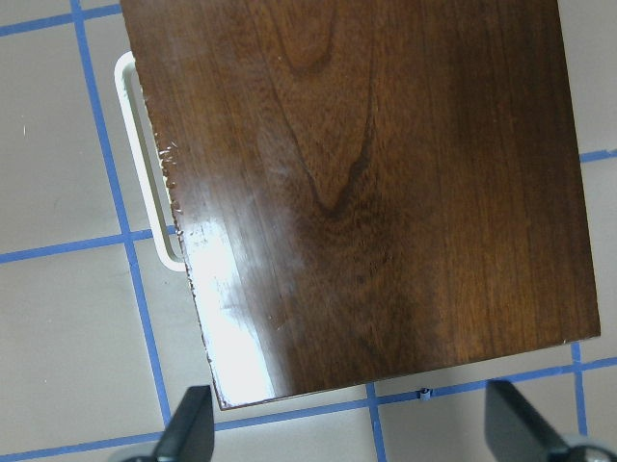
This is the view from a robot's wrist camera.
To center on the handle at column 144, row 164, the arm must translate left.
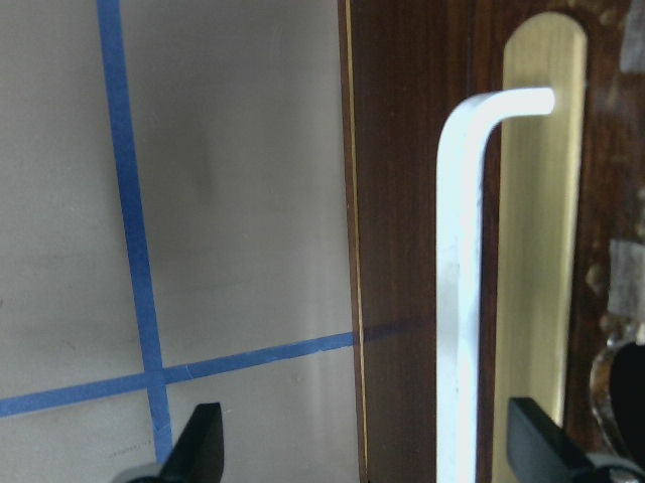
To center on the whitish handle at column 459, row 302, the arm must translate right.
